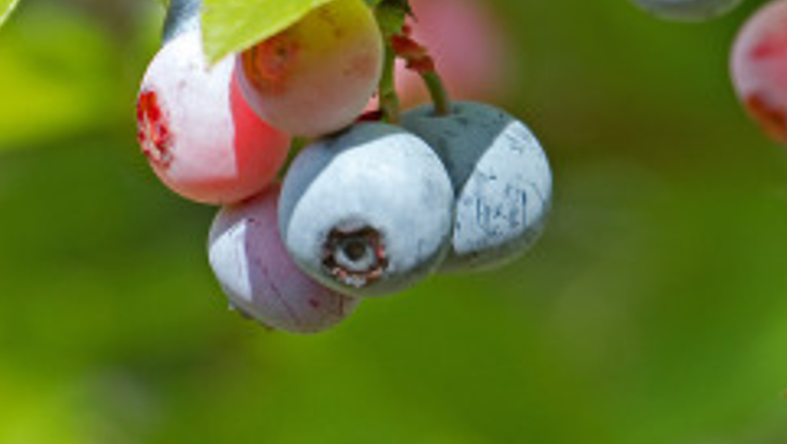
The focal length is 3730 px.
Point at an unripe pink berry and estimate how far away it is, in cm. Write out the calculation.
Pixel: (204, 125)
Edge pixels: (158, 53), (249, 194)
Apparent span = sqrt((249 - 158)^2 + (194 - 53)^2) = 168 px
Real span ≈ 1.2 cm
Distance from the camera = focal length * real span / apparent span = 3730 * 1.2 / 168 = 26.6 cm
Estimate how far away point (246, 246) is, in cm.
27.8
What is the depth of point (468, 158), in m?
0.274
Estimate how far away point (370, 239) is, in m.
0.263
